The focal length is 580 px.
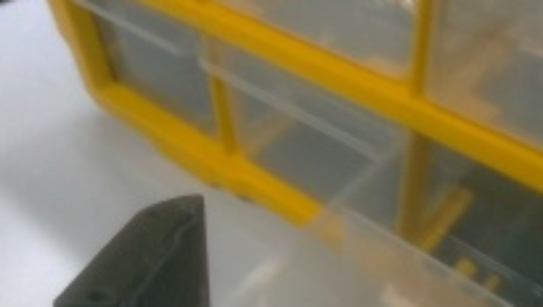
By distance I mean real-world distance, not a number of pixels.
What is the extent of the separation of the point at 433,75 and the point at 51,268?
231mm

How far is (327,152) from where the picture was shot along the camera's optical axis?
278 millimetres

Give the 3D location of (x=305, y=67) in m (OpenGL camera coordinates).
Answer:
(0.015, 0.035, -0.242)

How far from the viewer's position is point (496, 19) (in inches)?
6.89

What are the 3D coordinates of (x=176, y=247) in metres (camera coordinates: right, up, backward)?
(-0.013, -0.013, -0.082)

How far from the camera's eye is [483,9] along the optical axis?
17.7 cm

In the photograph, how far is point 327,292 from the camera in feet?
0.721

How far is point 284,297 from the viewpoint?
195mm

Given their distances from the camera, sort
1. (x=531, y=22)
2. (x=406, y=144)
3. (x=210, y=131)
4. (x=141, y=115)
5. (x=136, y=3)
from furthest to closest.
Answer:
(x=141, y=115), (x=210, y=131), (x=136, y=3), (x=406, y=144), (x=531, y=22)

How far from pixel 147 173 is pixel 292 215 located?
0.110 m

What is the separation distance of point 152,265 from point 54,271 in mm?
267

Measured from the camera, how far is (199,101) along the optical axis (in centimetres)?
34.1

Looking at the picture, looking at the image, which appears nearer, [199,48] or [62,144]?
[199,48]

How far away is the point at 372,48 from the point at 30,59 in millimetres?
354

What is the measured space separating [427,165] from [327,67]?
5.7 cm

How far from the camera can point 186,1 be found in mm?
285

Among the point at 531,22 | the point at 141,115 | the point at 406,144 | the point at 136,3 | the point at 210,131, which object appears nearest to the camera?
the point at 531,22

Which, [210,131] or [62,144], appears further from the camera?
[62,144]

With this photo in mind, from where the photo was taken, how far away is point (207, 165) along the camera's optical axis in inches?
13.43

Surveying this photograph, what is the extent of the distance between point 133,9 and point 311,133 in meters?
0.120

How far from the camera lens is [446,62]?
0.642 feet

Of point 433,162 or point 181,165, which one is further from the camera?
point 181,165

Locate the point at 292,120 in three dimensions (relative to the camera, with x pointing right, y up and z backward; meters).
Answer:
(0.011, 0.016, -0.286)
